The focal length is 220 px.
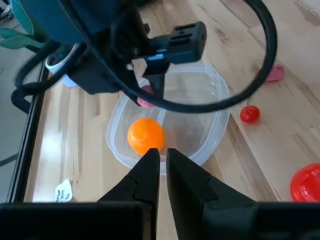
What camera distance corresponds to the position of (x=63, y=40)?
0.167 metres

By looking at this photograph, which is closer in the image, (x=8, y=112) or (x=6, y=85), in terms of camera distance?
(x=8, y=112)

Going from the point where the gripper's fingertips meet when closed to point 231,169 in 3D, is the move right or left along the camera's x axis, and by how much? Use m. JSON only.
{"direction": "right", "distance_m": 0.082}

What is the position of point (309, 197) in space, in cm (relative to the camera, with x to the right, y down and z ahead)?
(13.1, 6.8, 19.5)

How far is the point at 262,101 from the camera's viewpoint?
11.65 inches

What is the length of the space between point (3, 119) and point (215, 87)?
9.798 ft

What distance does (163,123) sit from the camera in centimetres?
34.3

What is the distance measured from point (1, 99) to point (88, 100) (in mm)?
3205

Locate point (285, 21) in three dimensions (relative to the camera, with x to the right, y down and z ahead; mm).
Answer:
(198, -156, 354)

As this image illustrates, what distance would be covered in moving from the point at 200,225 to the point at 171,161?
3.3cm

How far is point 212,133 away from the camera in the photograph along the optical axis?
29.9 cm

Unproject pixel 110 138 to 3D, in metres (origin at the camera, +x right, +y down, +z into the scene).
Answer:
(-0.087, 0.033, 0.373)

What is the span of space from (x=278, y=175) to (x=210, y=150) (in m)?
0.080

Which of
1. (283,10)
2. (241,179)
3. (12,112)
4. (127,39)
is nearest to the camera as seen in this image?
(127,39)

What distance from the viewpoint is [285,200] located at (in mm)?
225

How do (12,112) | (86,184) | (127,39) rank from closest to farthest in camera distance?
(127,39)
(86,184)
(12,112)

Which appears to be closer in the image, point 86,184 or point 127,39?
point 127,39

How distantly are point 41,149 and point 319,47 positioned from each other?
51.3 cm

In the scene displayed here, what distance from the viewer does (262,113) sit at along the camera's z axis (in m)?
0.286

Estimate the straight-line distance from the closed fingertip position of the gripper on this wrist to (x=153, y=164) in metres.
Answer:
0.026

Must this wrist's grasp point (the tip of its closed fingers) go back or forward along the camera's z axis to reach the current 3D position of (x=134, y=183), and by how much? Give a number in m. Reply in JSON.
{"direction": "back", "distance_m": 0.042}

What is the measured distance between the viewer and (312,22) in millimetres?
332

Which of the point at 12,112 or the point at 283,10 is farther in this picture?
the point at 12,112

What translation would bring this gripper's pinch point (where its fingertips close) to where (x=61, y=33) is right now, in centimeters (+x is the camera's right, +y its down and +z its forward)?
(-7.9, -8.7, 5.1)

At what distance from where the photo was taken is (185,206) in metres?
0.074

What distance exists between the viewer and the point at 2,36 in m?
0.392

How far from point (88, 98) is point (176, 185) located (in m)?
0.424
